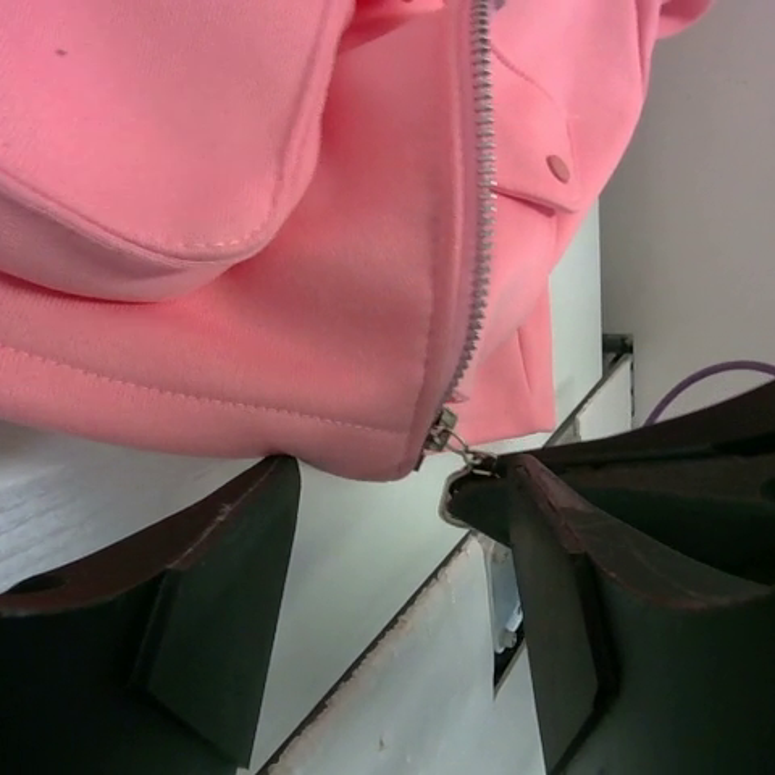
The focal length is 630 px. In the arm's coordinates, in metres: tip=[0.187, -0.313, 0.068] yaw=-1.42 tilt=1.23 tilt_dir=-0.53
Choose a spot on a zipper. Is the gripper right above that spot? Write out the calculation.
Zipper: at (478, 39)
Going straight down, the gripper lands at: (396, 466)
Gap right in the picture ≈ -0.010 m (measured in the arm's xy plane; from this camera angle, the point appears right of the landing spot)
Gap up in the picture ≈ 0.088 m
Picture right, in the arm's axes = (cos(yaw), sin(yaw)) = (cos(-1.42), sin(-1.42)) = (0.150, -0.989)
Picture up, in the arm's axes = (-sin(yaw), cos(yaw)) = (0.989, 0.150)
Move = gap right · picture right + gap up · picture up = -0.010 · (0.150, -0.989) + 0.088 · (0.989, 0.150) = (0.086, 0.023) m
New position = tip + move = (0.187, -0.313) + (0.086, 0.023) = (0.273, -0.290) m
Length of the move = √(0.086² + 0.023²) = 0.089 m
Lined up (within 0.02 m)? 0.089 ≥ 0.02, so no
